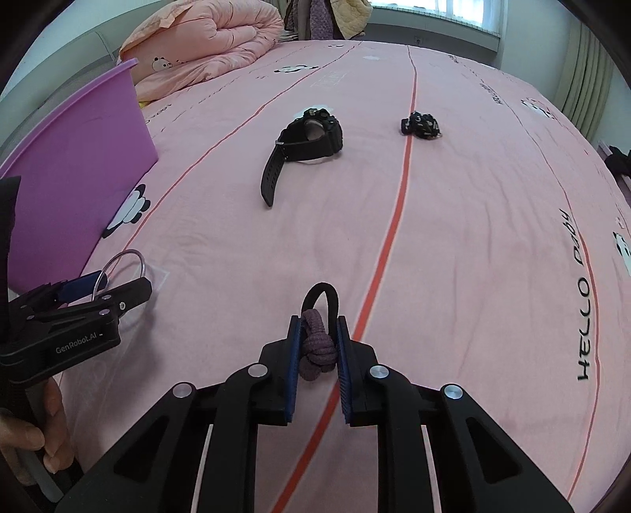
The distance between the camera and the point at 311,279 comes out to sixteen centimetres.
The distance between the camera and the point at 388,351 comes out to thirteen centimetres.
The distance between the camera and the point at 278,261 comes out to seventeen centimetres.
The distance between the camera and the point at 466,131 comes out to twenty-seven centimetres.
